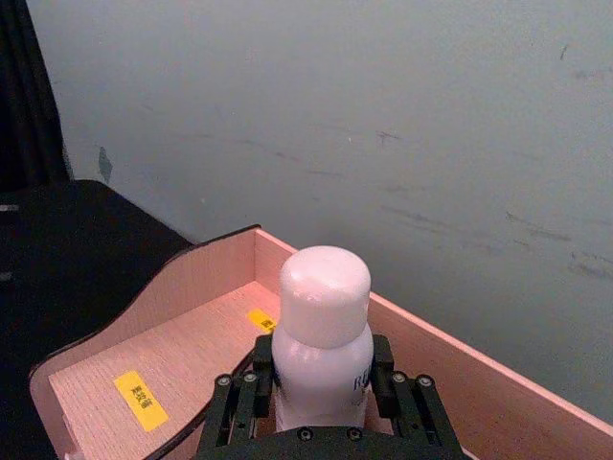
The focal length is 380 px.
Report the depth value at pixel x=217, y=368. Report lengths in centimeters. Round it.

It's roughly 26 centimeters from the lens.

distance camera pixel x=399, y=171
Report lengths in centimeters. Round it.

It's 31 centimeters away.

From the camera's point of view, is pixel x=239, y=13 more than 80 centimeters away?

no

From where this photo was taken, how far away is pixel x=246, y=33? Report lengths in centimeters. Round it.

37 centimeters from the camera.

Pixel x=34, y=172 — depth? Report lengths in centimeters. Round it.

84 centimeters.

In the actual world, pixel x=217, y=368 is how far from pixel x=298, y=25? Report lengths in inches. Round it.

It comes to 11 inches.

